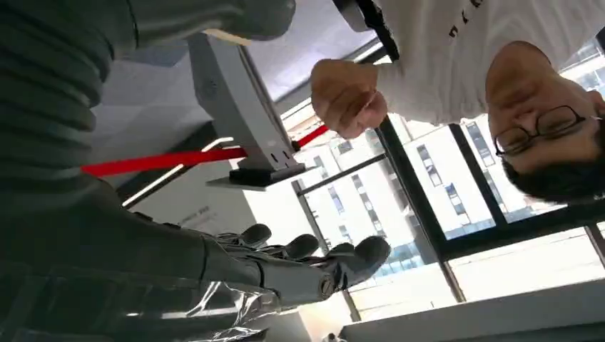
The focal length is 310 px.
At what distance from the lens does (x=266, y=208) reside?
3621mm

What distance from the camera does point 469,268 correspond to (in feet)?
11.474

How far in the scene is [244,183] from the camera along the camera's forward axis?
1275 millimetres

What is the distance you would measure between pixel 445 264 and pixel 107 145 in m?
3.749

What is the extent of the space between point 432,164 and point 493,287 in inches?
60.28

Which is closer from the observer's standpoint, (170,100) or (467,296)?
(170,100)

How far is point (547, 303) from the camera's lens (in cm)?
259.7

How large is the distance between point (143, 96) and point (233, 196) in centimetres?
152.0

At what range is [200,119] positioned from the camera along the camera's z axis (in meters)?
3.256

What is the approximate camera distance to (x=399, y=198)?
3.781 m

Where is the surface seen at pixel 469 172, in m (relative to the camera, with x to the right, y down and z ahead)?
(1.794, -0.013, 3.306)

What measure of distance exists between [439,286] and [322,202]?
1778mm

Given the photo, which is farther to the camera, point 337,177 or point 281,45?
point 337,177

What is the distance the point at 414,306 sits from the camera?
3.889 metres

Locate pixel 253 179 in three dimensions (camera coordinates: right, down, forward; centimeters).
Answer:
(-20.7, 2.5, 129.3)

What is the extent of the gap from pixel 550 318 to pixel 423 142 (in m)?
1.974

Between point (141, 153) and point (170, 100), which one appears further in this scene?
point (141, 153)

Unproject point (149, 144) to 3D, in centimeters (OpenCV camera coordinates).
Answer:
(-162.0, -29.9, 324.3)

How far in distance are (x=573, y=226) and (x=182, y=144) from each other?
4165 millimetres

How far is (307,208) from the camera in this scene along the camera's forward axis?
4353 millimetres

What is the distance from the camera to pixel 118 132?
264.4 cm
